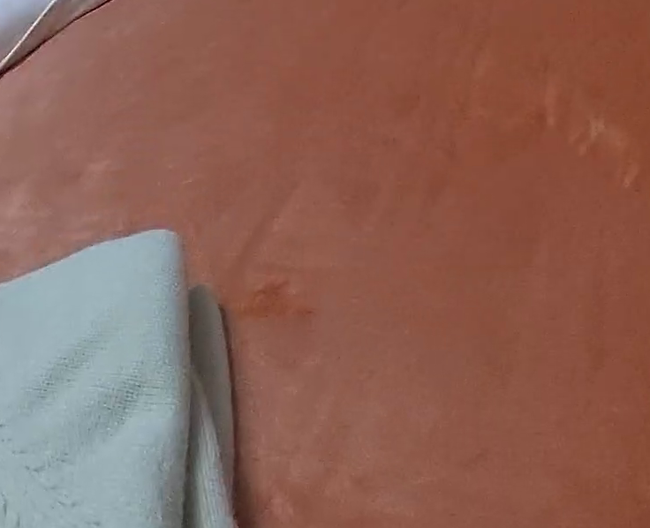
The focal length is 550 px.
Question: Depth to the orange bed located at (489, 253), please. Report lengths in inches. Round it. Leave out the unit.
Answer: 10

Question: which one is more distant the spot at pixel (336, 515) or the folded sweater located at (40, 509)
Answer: spot at pixel (336, 515)

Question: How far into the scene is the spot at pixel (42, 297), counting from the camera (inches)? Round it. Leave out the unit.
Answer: 9

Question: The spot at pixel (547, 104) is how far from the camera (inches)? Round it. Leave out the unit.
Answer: 13

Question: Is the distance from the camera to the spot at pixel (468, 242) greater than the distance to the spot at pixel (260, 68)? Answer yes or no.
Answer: No

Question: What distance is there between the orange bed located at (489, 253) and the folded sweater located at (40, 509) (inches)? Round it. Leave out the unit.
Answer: 8

